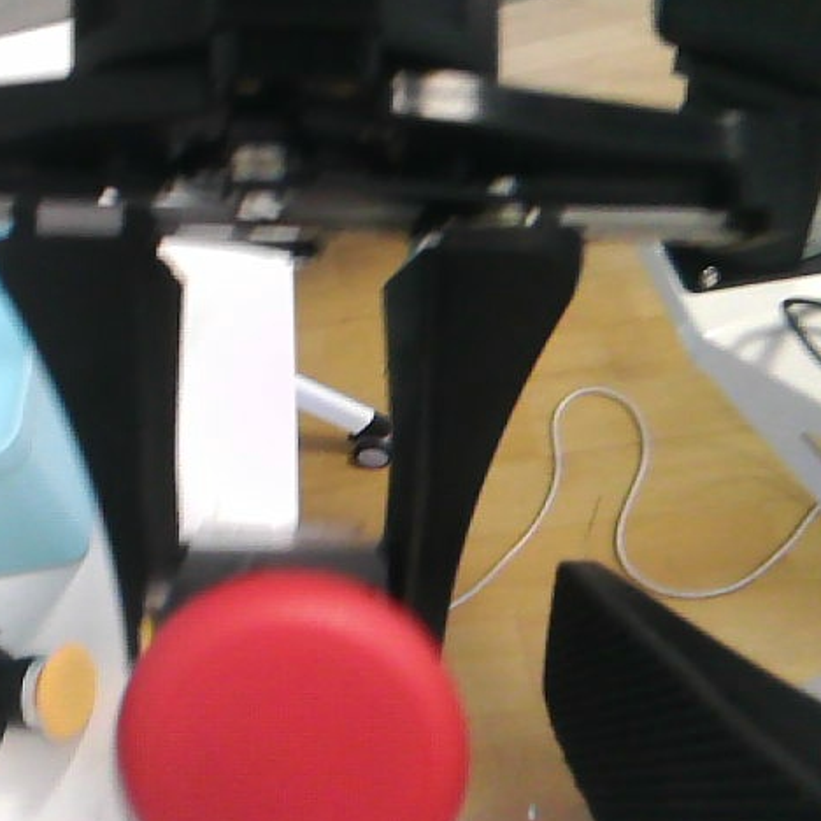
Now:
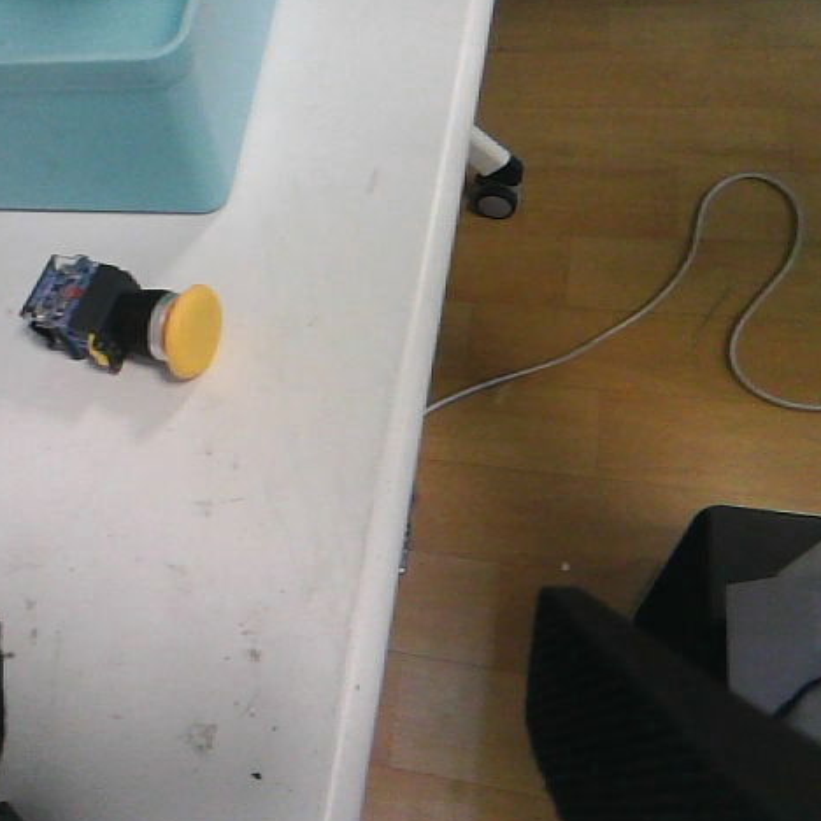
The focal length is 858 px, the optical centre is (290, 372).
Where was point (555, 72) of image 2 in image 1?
hidden
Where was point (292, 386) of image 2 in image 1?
hidden
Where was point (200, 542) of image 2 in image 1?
out of view
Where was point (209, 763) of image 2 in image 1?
out of view
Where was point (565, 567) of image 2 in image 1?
[531, 816]
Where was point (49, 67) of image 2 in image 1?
out of view
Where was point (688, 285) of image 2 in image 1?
[564, 498]
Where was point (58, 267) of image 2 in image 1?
out of view
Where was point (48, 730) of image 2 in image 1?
out of view
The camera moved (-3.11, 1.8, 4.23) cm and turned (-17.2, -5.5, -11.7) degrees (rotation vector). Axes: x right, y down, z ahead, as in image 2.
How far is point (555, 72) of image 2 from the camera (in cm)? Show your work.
Same point in image 1: hidden, so can't triangulate
Depth by eye ≈ 131.9 cm
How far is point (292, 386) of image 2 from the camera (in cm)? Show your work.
Same point in image 1: hidden, so can't triangulate
Depth by eye ≈ 33.9 cm
